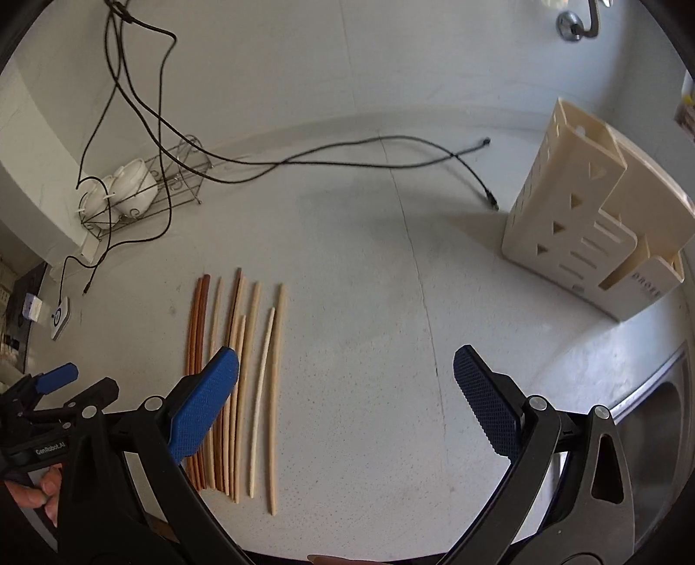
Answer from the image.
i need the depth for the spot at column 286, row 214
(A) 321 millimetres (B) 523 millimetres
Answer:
A
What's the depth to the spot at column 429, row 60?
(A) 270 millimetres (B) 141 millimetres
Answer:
A
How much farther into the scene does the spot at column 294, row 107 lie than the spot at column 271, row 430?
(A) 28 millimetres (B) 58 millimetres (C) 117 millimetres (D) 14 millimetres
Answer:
C
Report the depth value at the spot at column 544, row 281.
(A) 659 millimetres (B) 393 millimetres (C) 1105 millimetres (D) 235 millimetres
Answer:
D
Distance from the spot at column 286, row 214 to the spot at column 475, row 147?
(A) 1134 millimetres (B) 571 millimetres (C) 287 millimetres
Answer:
C
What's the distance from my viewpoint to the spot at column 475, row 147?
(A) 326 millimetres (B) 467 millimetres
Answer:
A
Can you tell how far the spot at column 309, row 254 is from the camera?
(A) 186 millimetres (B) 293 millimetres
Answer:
B
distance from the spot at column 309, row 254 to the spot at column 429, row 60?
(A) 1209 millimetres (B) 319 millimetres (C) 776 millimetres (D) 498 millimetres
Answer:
B
